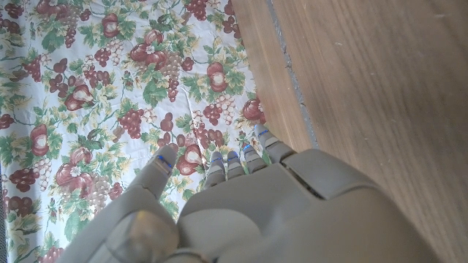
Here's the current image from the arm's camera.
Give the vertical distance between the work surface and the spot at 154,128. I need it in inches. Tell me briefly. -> It's 13.3 in up.
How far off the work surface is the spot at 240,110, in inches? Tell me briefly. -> It's 2.7 in up.
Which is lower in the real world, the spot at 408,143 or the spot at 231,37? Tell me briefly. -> The spot at 408,143 is lower.
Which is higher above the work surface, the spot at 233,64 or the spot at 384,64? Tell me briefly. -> It's the spot at 233,64.
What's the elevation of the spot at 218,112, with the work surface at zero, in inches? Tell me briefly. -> It's 5.3 in up.
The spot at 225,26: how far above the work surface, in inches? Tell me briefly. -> Its height is 1.6 in.
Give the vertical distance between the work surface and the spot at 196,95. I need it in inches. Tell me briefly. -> It's 7.5 in up.
